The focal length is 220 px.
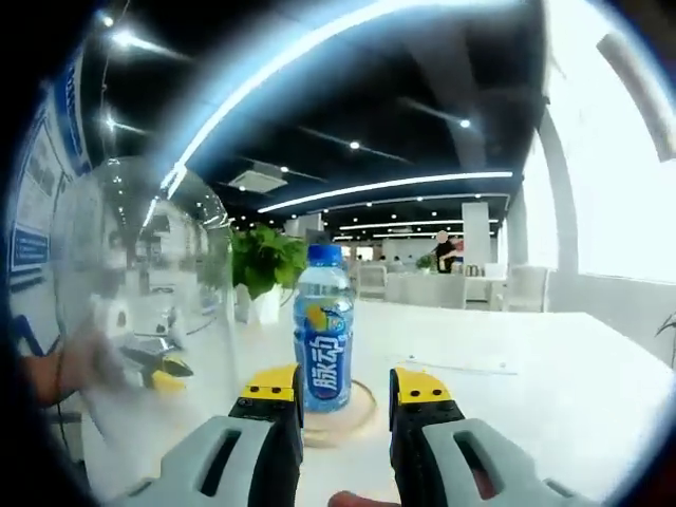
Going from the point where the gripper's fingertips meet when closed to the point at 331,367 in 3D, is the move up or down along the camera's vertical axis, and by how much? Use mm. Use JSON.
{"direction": "down", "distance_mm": 64}

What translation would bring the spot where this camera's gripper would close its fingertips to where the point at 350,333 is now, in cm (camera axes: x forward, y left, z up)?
(11.8, 0.8, -2.7)

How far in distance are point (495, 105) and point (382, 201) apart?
336.9 centimetres

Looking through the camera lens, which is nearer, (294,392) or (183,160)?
(294,392)

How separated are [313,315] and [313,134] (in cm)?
322.1

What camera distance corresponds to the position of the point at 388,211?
4.98 metres

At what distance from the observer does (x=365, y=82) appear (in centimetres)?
188.6

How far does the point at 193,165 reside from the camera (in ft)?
10.26

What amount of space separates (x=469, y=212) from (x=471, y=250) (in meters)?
0.91

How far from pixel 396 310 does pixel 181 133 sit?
3.50 meters

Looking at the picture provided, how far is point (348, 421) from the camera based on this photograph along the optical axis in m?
0.21

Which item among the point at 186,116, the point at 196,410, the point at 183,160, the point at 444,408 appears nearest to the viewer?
the point at 444,408

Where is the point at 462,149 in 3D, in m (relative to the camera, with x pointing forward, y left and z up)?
(2.846, -1.773, 1.719)

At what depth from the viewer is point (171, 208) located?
86 millimetres

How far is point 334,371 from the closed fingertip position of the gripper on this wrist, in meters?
0.13

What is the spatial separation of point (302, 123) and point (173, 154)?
7.392ft

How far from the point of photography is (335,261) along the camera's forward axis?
25.0 cm

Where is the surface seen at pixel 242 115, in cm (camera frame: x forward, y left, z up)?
(226.2, 138.0, 190.2)

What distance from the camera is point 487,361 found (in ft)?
1.22

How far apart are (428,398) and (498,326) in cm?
73.2

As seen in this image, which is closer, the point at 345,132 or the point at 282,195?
the point at 345,132

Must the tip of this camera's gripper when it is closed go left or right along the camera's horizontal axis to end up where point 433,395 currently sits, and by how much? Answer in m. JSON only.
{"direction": "right", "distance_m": 0.023}

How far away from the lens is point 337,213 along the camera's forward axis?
5061mm

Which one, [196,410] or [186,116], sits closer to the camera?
[196,410]

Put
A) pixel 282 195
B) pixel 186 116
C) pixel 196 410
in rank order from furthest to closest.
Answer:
1. pixel 282 195
2. pixel 186 116
3. pixel 196 410

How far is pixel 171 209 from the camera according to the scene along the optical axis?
8.6 cm

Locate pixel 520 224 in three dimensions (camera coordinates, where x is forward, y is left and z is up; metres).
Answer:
(3.341, -3.314, 0.690)
